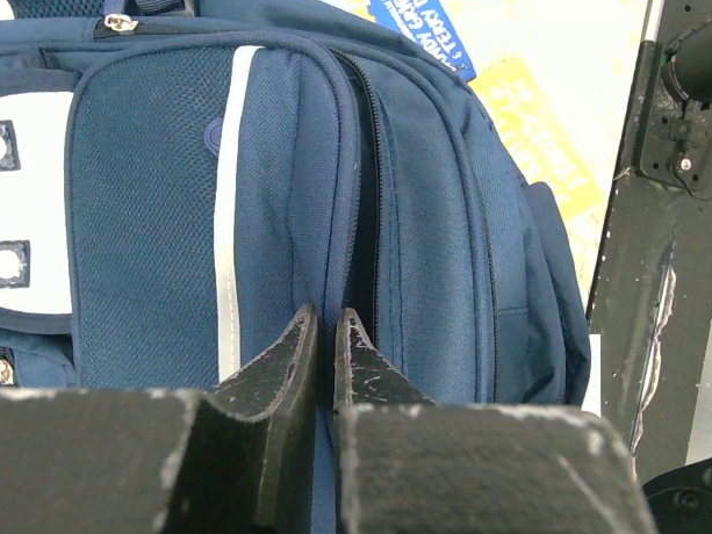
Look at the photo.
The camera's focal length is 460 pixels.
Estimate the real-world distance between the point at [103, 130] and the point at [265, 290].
Around 8.6 centimeters
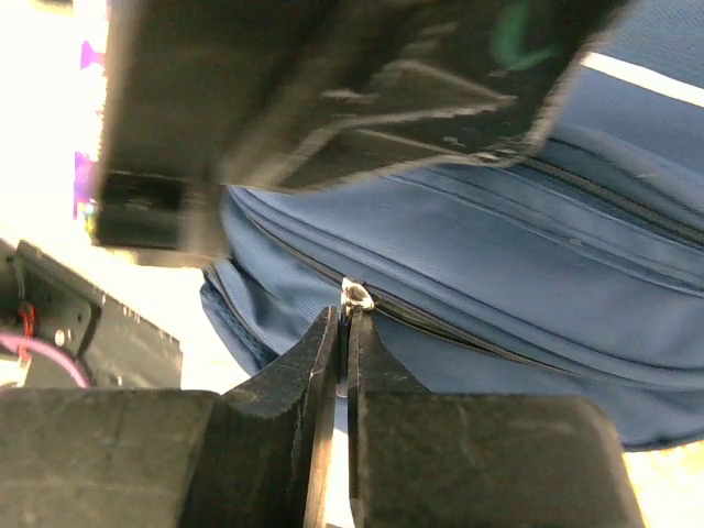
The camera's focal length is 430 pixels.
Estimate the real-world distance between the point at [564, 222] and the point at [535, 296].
Around 2.7 centimeters
